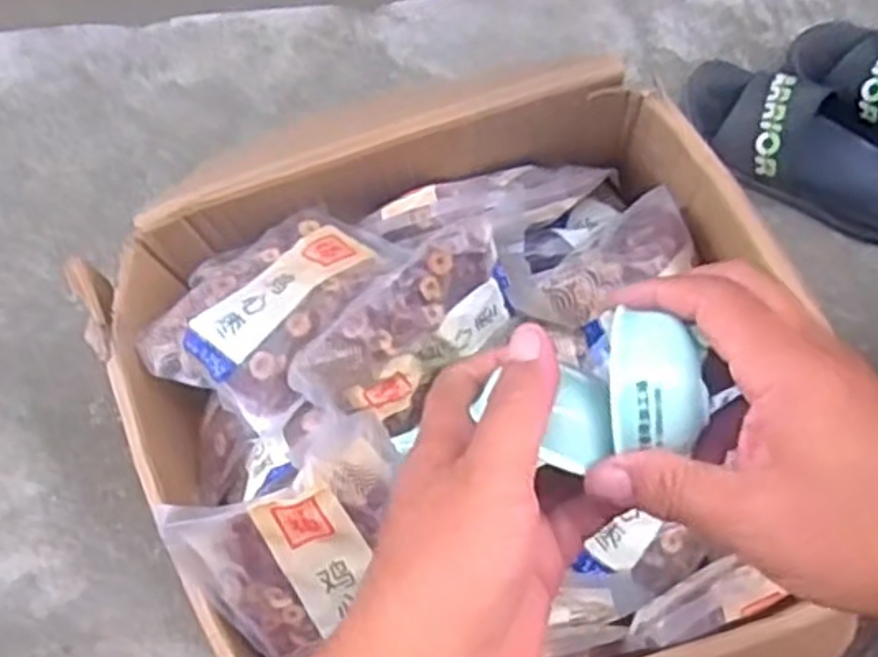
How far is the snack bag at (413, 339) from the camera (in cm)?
57.5
